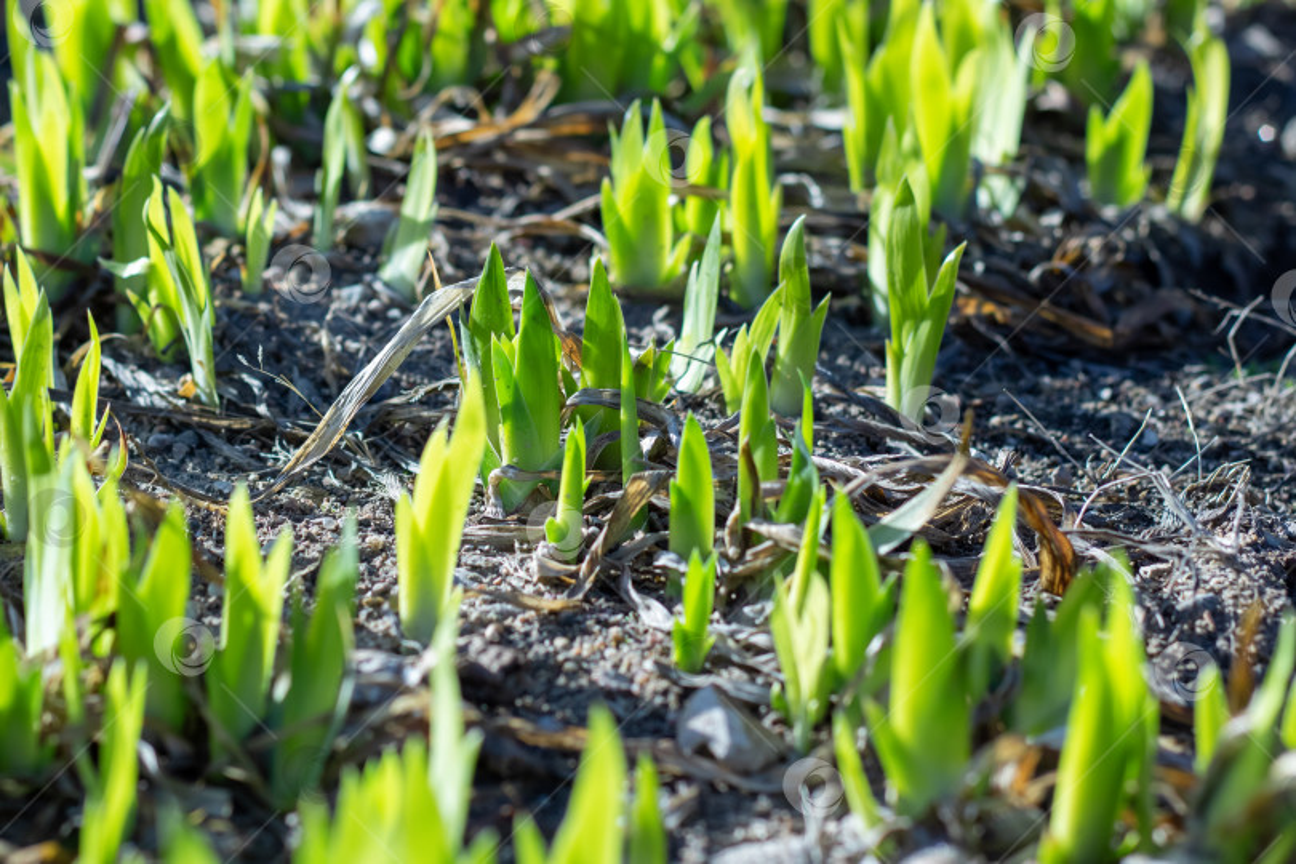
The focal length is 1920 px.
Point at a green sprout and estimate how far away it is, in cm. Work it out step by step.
Position in the image: (316, 672)
Edges: (287, 807), (351, 519)
Size in the image = √((351 - 287)² + (807 - 519)²) = 295 px
True size ≈ 10.5 cm
Depth = focal length · true size / size in the image = 1920 · 10.5 / 295 = 68.3 cm
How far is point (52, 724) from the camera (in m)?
0.70
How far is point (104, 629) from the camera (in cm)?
71.3
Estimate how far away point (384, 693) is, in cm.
71.6
